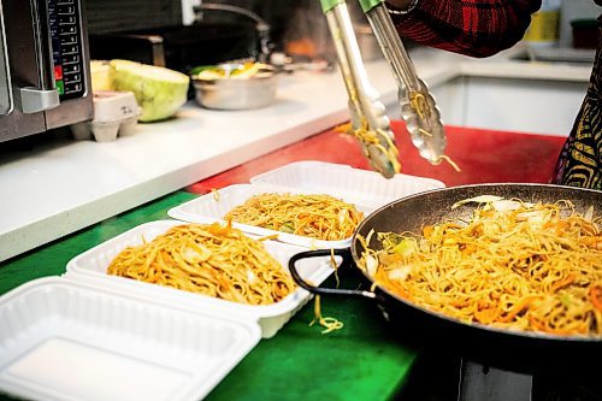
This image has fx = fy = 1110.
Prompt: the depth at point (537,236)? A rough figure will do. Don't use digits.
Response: One hundred twenty centimetres

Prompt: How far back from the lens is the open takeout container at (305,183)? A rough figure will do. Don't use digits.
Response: One hundred fifty centimetres

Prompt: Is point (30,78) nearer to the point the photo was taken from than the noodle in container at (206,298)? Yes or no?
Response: No

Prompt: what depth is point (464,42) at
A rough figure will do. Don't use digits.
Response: One hundred forty-four centimetres

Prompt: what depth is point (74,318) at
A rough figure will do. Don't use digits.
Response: One hundred twelve centimetres

